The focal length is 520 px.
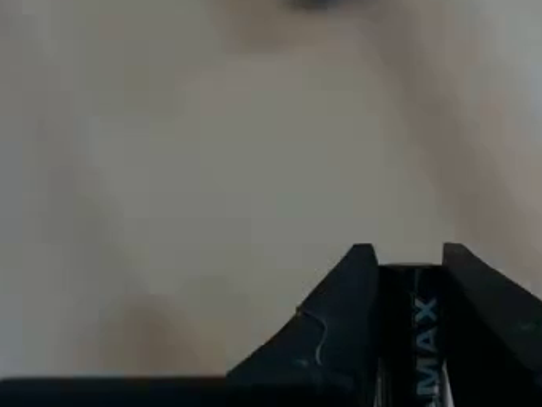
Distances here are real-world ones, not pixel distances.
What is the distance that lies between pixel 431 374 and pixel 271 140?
0.124 metres

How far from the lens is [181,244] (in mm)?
187

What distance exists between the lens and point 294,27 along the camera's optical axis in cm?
20.4

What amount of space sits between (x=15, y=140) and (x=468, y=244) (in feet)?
0.548

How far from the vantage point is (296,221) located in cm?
19.2

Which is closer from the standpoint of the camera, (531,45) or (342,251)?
(342,251)

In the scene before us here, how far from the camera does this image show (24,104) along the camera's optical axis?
19.1 centimetres

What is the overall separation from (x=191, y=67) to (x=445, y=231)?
116mm

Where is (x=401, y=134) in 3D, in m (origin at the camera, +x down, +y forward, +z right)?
(-0.028, 0.201, 0.053)

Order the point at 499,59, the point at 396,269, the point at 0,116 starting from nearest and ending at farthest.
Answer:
the point at 396,269 → the point at 0,116 → the point at 499,59

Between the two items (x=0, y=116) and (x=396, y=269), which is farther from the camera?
(x=0, y=116)

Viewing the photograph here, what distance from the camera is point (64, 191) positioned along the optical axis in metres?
0.187

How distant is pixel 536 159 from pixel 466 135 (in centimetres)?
3.3

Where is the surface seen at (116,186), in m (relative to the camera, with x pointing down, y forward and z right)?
(-0.006, 0.189, -0.052)

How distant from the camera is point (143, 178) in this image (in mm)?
190

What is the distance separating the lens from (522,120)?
20.6 centimetres

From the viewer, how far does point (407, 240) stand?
194mm
